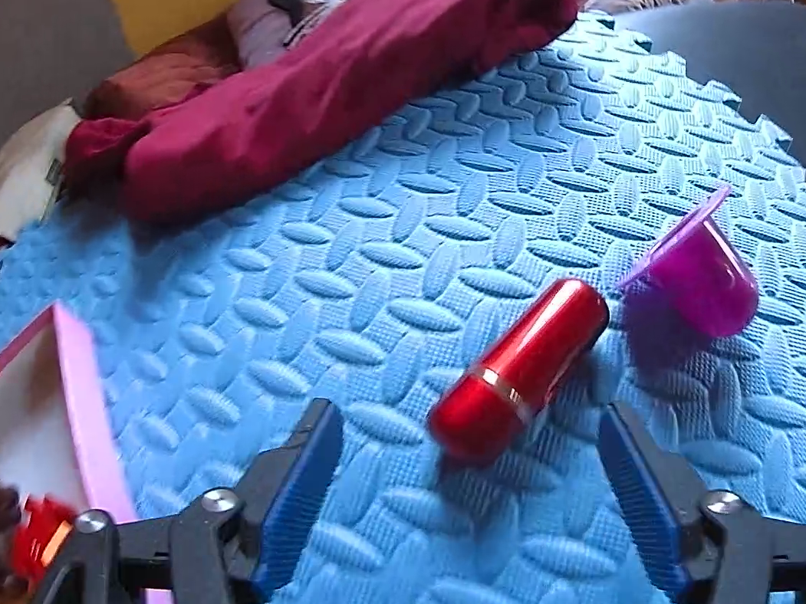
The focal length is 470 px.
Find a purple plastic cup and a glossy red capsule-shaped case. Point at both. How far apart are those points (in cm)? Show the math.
Purple plastic cup: at (699, 274), depth ≈ 14.6 cm
Glossy red capsule-shaped case: at (521, 362), depth ≈ 14.0 cm
Gap in the image plane ≈ 6.7 cm
Depth gap = 14.6 - 14.0 = 0.6 cm
Distance = sqrt(gap in the image plane^2 + depth gap^2) = sqrt(6.7^2 + 0.6^2) = 6.7 cm
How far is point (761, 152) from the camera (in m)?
0.230
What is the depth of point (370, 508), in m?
0.140
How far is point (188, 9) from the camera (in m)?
0.601
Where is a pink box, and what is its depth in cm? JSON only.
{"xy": [77, 398], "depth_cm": 14.1}
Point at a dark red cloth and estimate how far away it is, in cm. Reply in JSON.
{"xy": [335, 90], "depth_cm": 23.5}
